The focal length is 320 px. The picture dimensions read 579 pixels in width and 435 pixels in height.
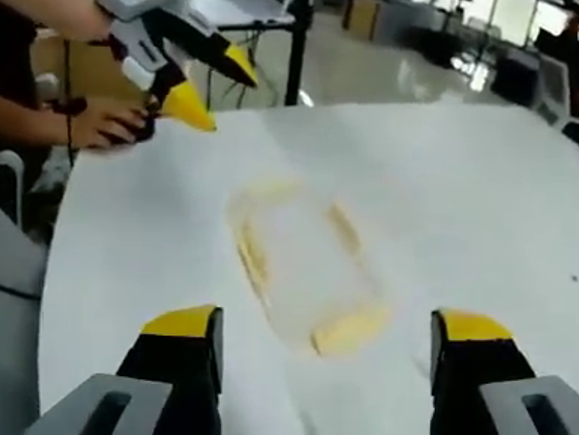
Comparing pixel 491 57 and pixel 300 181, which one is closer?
pixel 300 181

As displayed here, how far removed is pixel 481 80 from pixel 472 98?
0.888 m

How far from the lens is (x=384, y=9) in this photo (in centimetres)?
395.0

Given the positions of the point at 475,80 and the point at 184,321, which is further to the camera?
the point at 475,80

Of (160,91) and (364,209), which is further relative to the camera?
(364,209)

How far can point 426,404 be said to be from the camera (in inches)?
8.08

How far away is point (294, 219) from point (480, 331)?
10.77 inches

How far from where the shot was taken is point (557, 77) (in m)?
1.394

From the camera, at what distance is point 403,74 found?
11.285 feet

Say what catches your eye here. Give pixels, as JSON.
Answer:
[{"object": "seated person", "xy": [6, 92]}]

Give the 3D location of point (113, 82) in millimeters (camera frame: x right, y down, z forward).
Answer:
(-916, -645, 1338)

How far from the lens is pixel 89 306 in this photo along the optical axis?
241 mm

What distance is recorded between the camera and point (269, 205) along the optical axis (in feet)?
1.184

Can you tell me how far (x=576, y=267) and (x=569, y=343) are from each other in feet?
0.474

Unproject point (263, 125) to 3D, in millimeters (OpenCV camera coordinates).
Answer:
(-42, -146, 497)

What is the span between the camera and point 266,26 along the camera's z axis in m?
0.495

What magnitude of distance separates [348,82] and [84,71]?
2491 mm

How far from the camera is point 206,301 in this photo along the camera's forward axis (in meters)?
0.265
